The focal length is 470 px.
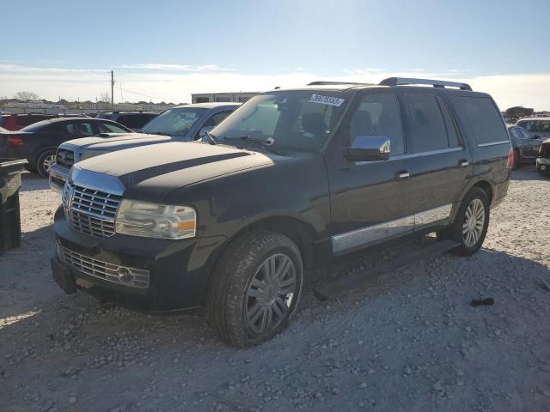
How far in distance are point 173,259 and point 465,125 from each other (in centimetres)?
394

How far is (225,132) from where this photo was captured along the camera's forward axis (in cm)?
454

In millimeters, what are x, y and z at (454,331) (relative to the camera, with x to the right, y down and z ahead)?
(1452, 1020, 3811)

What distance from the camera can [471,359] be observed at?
3.40 metres

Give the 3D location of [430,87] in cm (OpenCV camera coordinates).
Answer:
(170, -130, 516)

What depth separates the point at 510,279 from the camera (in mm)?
5012

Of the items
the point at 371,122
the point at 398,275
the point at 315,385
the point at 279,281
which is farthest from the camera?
the point at 398,275

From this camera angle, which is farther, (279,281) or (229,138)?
(229,138)

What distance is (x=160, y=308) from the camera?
10.0 ft

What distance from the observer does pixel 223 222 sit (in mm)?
3104

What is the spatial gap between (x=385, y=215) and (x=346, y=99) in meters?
1.11

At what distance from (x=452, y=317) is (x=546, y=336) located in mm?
720

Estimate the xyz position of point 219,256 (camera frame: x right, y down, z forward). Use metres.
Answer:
(-0.38, 0.34, 3.20)

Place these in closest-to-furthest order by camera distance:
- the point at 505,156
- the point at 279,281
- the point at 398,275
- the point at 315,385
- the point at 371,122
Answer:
the point at 315,385 → the point at 279,281 → the point at 371,122 → the point at 398,275 → the point at 505,156

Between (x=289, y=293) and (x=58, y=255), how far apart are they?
1813 millimetres

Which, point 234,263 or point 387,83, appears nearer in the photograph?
point 234,263

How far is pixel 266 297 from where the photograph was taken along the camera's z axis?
11.4ft

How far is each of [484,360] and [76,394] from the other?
277 centimetres

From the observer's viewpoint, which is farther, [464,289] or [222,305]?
[464,289]

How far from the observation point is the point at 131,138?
25.2ft

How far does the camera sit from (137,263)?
2.98m

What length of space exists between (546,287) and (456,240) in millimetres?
1036

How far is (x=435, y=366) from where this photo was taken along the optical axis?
3293 mm
